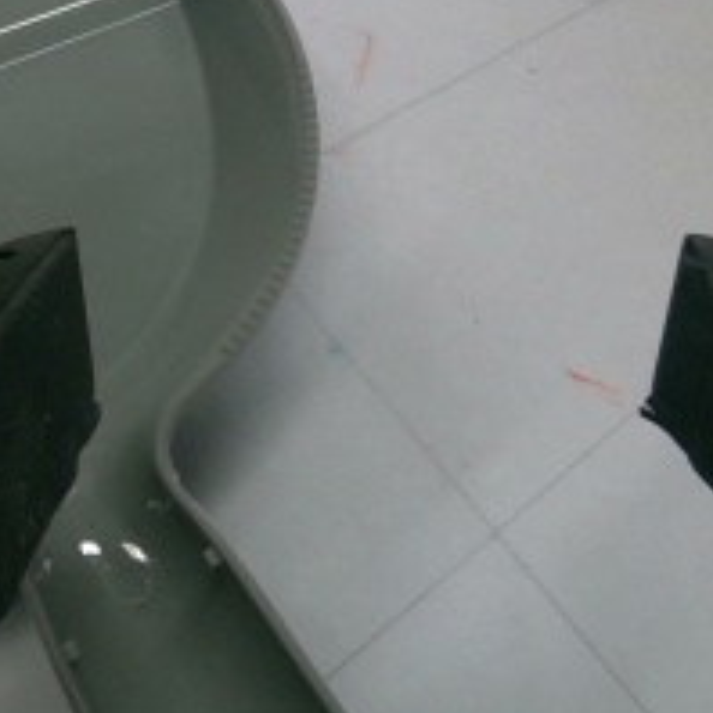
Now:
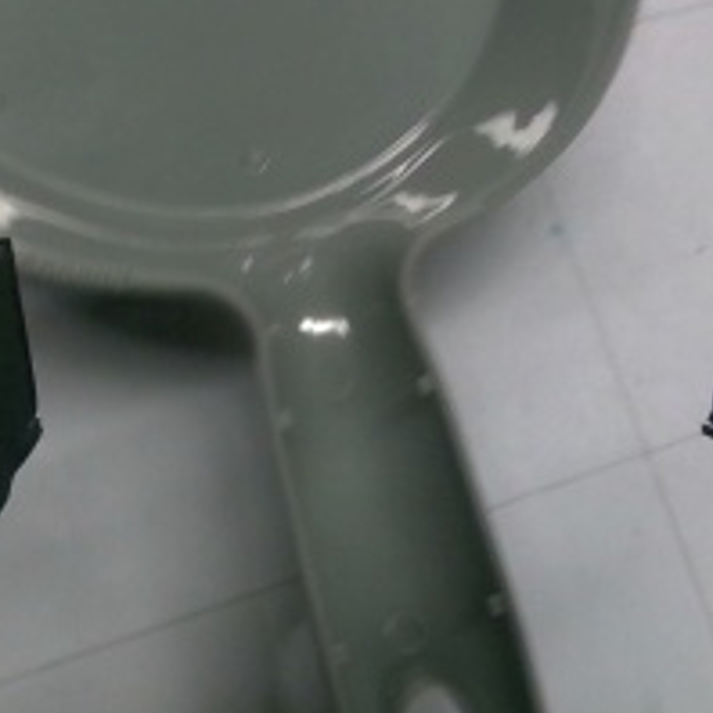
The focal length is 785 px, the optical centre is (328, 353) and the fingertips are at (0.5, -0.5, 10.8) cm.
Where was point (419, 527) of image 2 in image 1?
[262, 711]
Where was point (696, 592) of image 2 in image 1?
[597, 658]
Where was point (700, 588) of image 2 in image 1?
[599, 653]
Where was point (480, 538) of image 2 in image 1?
[326, 710]
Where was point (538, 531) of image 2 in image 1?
[415, 654]
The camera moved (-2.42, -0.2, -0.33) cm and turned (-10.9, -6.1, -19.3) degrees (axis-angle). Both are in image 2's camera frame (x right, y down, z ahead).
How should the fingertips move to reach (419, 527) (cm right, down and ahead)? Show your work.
Match in image 1: (262, 711)
Lens distortion: small
Corrected for the turn = (262, 711) rotated by (10.9, 6.1, 19.3) degrees = (263, 518)
Disparity in x = 263 - 419 = -156 px
Pixels from centre = 263 - 328 = -65 px
Depth = (focal length * move right - pixels from centre * move ahead) / disparity = (785 * (-2.42) - (-65) * (-0.33)) / (-156) = (-1899.7 - 21.45) / (-156) = -1921.15 / (-156) = 12.3 cm
Right of the camera = (x - centre x) * depth / focal length = (419 - 328) * 12.3 / 785 = 1.4 cm
Down from the camera = (y - centre y) * depth / focal length = (527 - 353) * 12.3 / 785 = 2.7 cm
Offset = (right, down, depth) - fingertips = (1.4, 2.7, 12.3) - (0.5, -0.5, 10.8) = (0.9, 3.2, 1.5) cm
Between the fingers? no
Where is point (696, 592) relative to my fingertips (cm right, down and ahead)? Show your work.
Match in image 1: (597, 658)
Lens distortion: small
Corrected for the turn = (597, 658) rotated by (10.9, 6.1, 19.3) degrees = (582, 588)
Disparity in x = 582 - 696 = -114 px
Pixels from centre = 582 - 328 = 254 px
Depth = (focal length * move right - pixels from centre * move ahead) / disparity = (785 * (-2.42) - 254 * (-0.33)) / (-114) = (-1899.7 - (-83.82)) / (-114) = -1815.88 / (-114) = 15.9 cm
Right of the camera = (x - centre x) * depth / focal length = (696 - 328) * 15.9 / 785 = 7.5 cm
Down from the camera = (y - centre y) * depth / focal length = (592 - 353) * 15.9 / 785 = 4.8 cm
Offset = (right, down, depth) - fingertips = (7.5, 4.8, 15.9) - (0.5, -0.5, 10.8) = (7.0, 5.3, 5.1) cm
Between the fingers? no
